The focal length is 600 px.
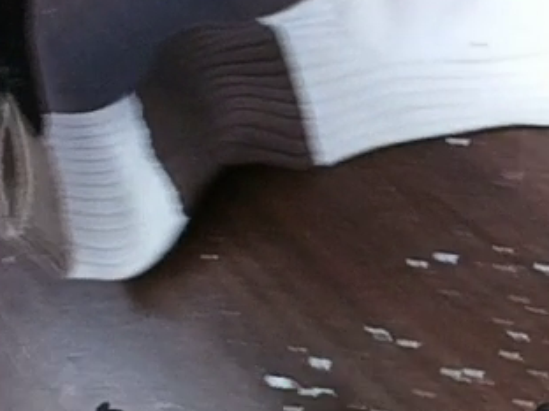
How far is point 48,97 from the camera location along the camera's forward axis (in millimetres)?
247

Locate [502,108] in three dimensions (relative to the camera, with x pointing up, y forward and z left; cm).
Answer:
(3.2, 18.7, -7.6)

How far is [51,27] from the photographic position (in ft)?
0.893

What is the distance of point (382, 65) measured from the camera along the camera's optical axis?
0.207 m

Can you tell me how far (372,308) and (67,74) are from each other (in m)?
0.168

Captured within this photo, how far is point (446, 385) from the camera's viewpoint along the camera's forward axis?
15.6 centimetres

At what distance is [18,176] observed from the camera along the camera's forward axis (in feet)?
0.586

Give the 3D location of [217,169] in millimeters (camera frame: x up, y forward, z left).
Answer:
(12, 194, 19)

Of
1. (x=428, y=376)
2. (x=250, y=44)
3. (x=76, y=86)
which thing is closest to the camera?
(x=428, y=376)

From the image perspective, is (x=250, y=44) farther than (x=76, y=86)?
No

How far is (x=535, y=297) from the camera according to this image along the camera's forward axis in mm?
160

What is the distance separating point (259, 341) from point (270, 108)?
0.079 m

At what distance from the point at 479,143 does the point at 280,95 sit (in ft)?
0.229

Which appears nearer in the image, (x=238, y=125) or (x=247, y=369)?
(x=247, y=369)

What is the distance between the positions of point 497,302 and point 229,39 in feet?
0.426

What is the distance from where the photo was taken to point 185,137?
204 millimetres

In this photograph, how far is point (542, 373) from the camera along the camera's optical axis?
15.0 centimetres

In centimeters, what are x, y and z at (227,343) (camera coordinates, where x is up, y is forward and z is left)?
(-4.2, 17.7, 1.4)

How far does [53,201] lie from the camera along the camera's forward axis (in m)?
0.195

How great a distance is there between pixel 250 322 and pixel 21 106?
0.332 feet

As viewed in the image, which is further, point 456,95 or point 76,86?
point 76,86

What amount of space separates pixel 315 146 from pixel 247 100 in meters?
0.028

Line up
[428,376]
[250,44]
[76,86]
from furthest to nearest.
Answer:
[76,86], [250,44], [428,376]
